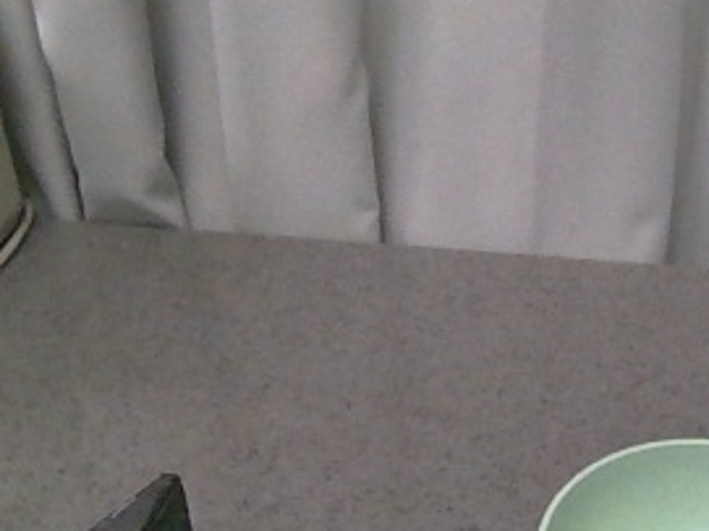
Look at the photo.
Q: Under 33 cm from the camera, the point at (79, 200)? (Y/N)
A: N
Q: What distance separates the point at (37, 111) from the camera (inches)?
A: 28.3 in
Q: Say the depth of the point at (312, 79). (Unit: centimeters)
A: 64.8 cm
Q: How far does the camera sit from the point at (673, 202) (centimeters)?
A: 64.6 cm
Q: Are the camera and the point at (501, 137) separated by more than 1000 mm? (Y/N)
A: N
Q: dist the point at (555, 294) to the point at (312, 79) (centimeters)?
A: 20.0 cm
